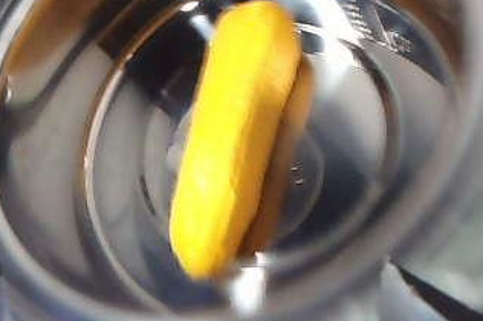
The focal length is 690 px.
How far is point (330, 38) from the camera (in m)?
0.368
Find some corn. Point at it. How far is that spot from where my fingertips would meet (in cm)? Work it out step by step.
Where the fingertips would meet: at (192, 279), depth ~ 13.4 cm
Corn: at (234, 136), depth ~ 29.6 cm
Ahead = object depth - fingertip depth = 29.6 - 13.4 = 16.2 cm
Right of the fingertips ~ 1.8 cm
Down from the fingertips ~ -3.0 cm
Distance = sqrt(ahead**2 + right**2 + down**2) = sqrt(16.2**2 + 1.8**2 + (-3.0)**2) = 16.6 cm
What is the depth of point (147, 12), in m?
0.378
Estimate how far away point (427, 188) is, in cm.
21.0
